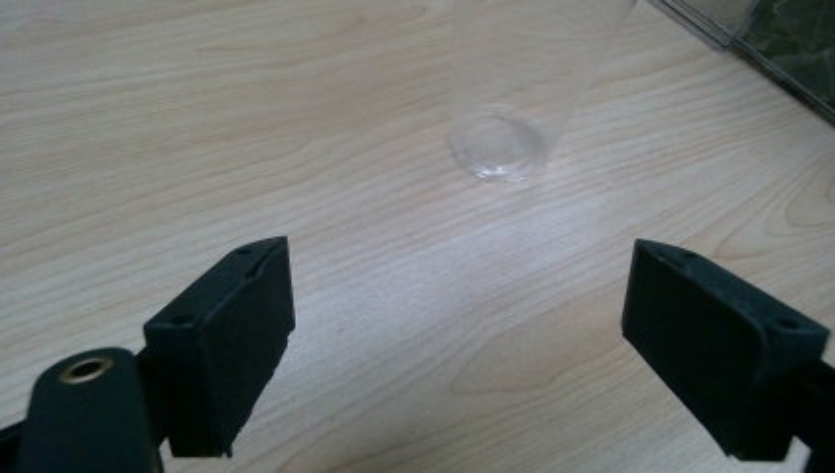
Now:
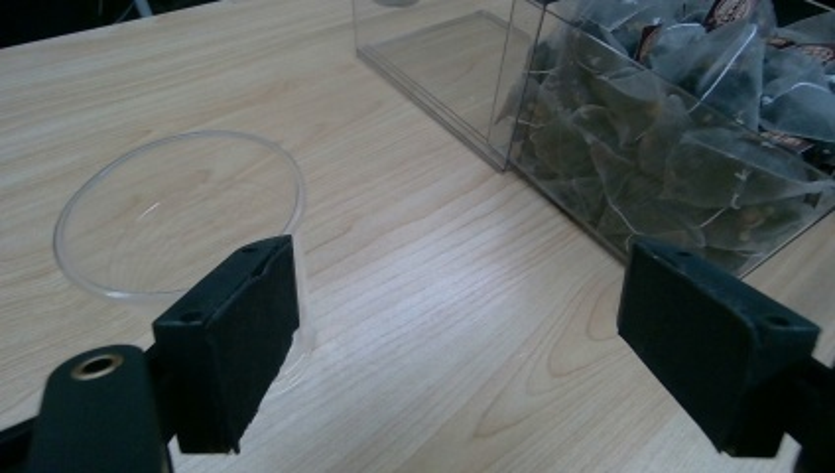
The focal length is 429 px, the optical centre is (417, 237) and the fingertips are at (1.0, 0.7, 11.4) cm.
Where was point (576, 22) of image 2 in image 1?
out of view
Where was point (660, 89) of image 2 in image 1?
out of view
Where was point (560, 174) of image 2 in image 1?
[806, 46]
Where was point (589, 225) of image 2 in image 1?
[827, 105]
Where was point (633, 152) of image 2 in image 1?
out of view
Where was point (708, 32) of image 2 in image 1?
out of view
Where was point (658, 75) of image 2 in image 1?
out of view
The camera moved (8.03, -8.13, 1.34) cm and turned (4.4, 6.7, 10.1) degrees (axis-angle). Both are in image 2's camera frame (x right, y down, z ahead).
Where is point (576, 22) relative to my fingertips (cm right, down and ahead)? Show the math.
In image 1: out of view, so can't triangulate
Estimated depth ≈ 20.2 cm
Right of the camera = (x − centre x) × depth ÷ focal length = (576 − 417) × 20.2 ÷ 429 = 7.5 cm
Down from the camera = (y − centre y) × depth ÷ focal length = (22 − 237) × 20.2 ÷ 429 = -10.1 cm
From the fingertips = (right, down, depth) − fingertips = (7.5, -10.1, 20.2) − (1.0, 0.7, 11.4) = (6.5, -10.8, 8.8) cm
If I closed now, would that point be between the fingertips? no
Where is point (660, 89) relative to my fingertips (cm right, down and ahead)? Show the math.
In image 1: out of view, so can't triangulate
Estimated depth ≈ 18.0 cm
Right of the camera = (x − centre x) × depth ÷ focal length = (660 − 417) × 18.0 ÷ 429 = 10.2 cm
Down from the camera = (y − centre y) × depth ÷ focal length = (89 − 237) × 18.0 ÷ 429 = -6.2 cm
From the fingertips = (right, down, depth) − fingertips = (10.2, -6.2, 18.0) − (1.0, 0.7, 11.4) = (9.2, -6.9, 6.6) cm
If I closed now, would that point be between the fingertips? no
